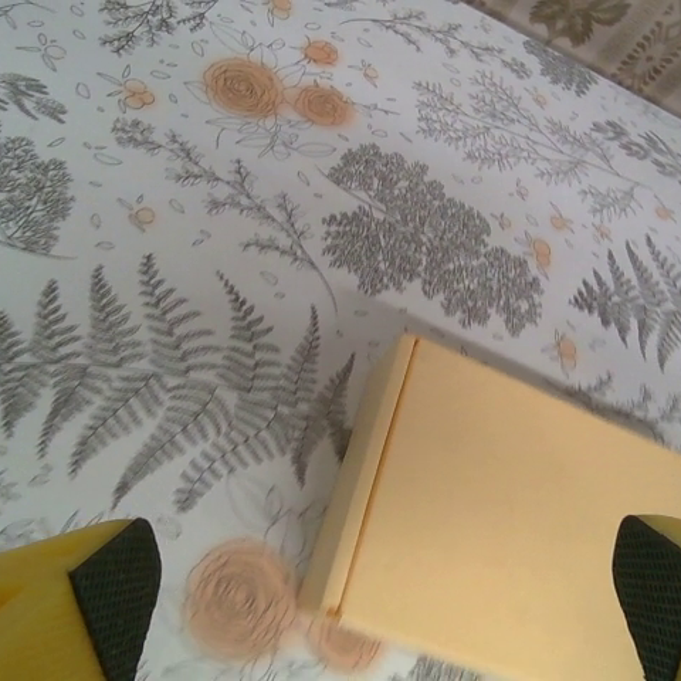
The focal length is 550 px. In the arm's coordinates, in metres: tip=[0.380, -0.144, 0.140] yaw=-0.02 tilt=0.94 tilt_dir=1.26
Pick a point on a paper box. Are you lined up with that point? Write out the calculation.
Paper box: pixel (512, 525)
Spot straight below the gripper: (260, 571)
Offset right in the image ≈ 0.079 m
Offset up in the image ≈ 0.014 m
Image right, in the arm's axes = (cos(yaw), sin(yaw)) = (cos(-0.02), sin(-0.02)) = (1.000, -0.020)
Image up, in the arm's axes = (-sin(yaw), cos(yaw)) = (0.020, 1.000)
Move = offset right × image right + offset up × image up = 0.079 × (1.000, -0.020) + 0.014 × (0.020, 1.000) = (0.079, 0.012) m
Goal = tip + move = (0.380, -0.144) + (0.079, 0.012) = (0.459, -0.132) m
Length of the move = √(0.079² + 0.012²) = 0.080 m
Lined up (within 0.02 m)? 0.080 ≥ 0.02, so no
